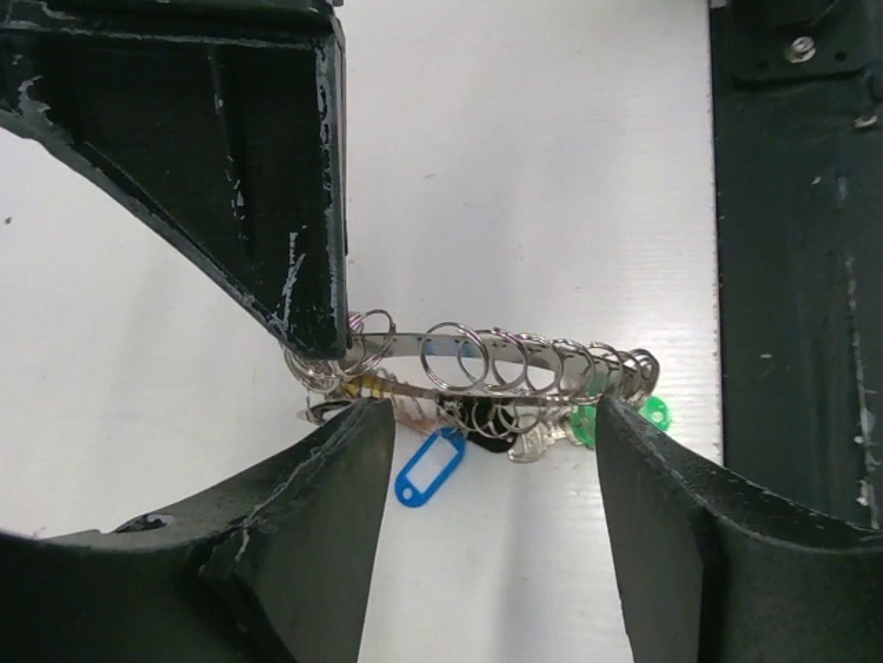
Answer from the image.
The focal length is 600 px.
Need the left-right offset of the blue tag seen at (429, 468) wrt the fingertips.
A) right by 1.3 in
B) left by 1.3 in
B
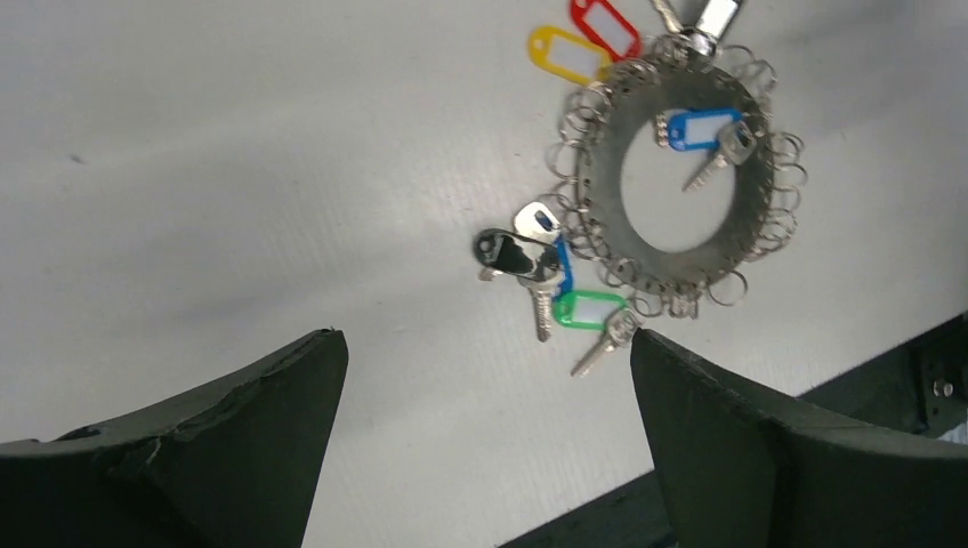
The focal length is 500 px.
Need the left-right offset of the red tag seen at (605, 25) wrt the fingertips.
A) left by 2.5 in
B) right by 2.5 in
B
